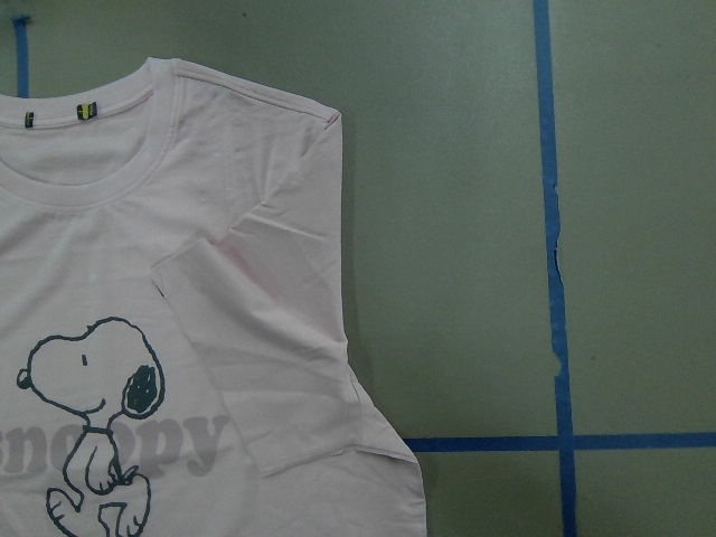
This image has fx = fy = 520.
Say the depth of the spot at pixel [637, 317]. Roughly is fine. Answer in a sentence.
The camera sees the spot at pixel [637, 317] at a depth of 35 cm.
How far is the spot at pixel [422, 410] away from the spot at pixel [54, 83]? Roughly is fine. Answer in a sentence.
Measured in 3D, the distance from the spot at pixel [422, 410] to the spot at pixel [54, 83] is 38 cm.
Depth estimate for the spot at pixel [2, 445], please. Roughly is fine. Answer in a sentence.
The spot at pixel [2, 445] sits 40 cm from the camera.
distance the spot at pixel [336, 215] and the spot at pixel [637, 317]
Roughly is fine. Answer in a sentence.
As the crow flies, the spot at pixel [336, 215] to the spot at pixel [637, 317] is 22 cm.
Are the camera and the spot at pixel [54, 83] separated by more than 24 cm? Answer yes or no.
Yes
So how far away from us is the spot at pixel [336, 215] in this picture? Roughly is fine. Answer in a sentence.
The estimated depth of the spot at pixel [336, 215] from the camera is 38 cm.
